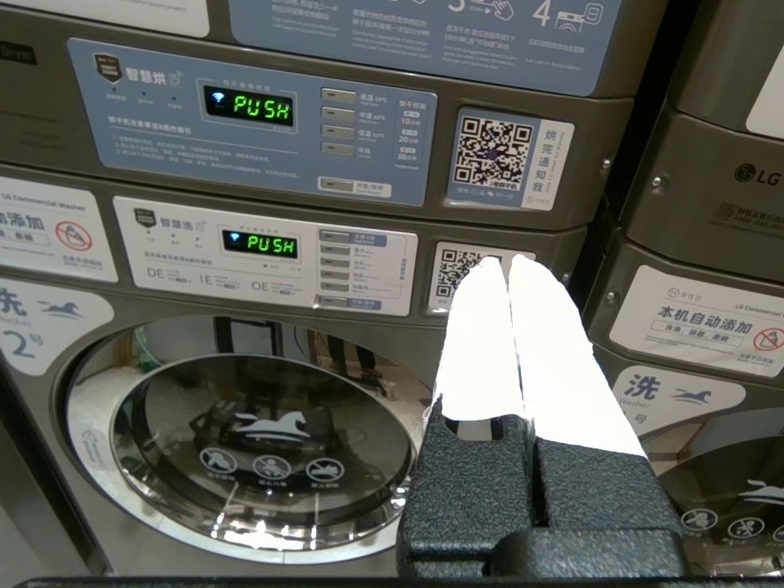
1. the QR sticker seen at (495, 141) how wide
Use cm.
6.2 cm
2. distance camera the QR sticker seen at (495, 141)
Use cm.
45.8 cm
